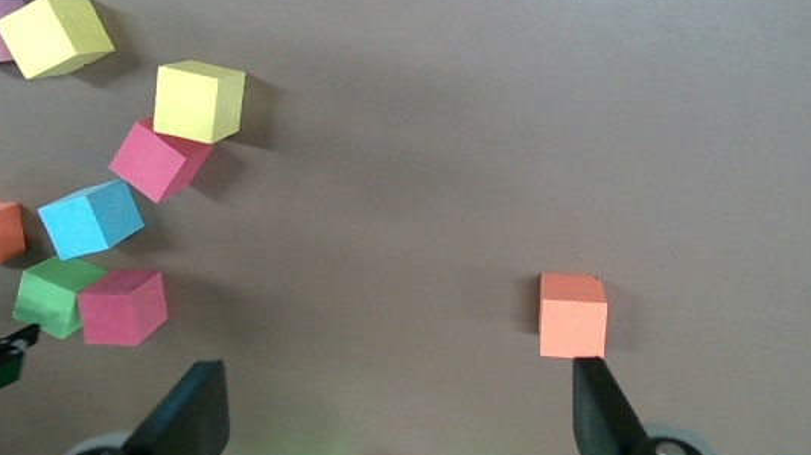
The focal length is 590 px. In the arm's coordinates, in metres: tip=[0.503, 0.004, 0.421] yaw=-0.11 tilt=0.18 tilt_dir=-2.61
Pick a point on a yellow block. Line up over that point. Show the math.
Yellow block: at (198, 95)
Going straight down, the gripper lands at: (486, 116)
Gap right in the picture ≈ -0.262 m
Gap up in the picture ≈ 0.027 m
Picture right, in the arm's axes = (cos(yaw), sin(yaw)) = (cos(-0.11), sin(-0.11)) = (0.994, -0.110)
Picture up, in the arm's axes = (-sin(yaw), cos(yaw)) = (0.110, 0.994)
Move = gap right · picture right + gap up · picture up = -0.262 · (0.994, -0.110) + 0.027 · (0.110, 0.994) = (-0.257, 0.056) m
Target = tip + move = (0.503, 0.004) + (-0.257, 0.056) = (0.246, 0.060) m
Length of the move = √((-0.257)² + 0.056²) = 0.263 m
Lined up already (within 0.02 m)? 0.263 ≥ 0.02, so no
